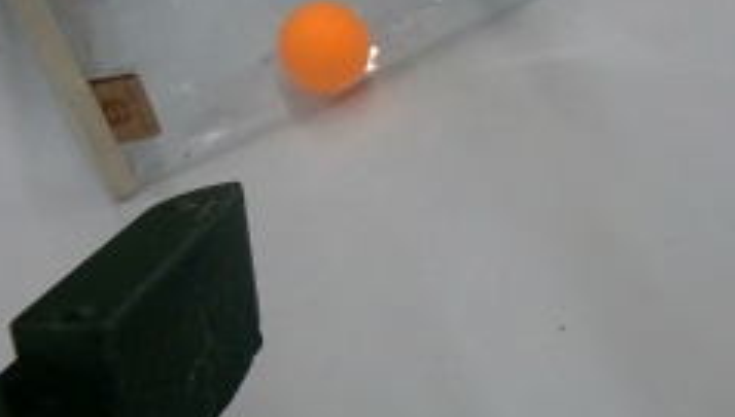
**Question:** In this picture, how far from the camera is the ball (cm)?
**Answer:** 29.6cm.

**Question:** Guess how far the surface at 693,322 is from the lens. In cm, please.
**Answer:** 23.7cm.

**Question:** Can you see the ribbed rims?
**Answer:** No.

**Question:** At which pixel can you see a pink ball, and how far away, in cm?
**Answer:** This image doesn't seem to have a pink ball in it.

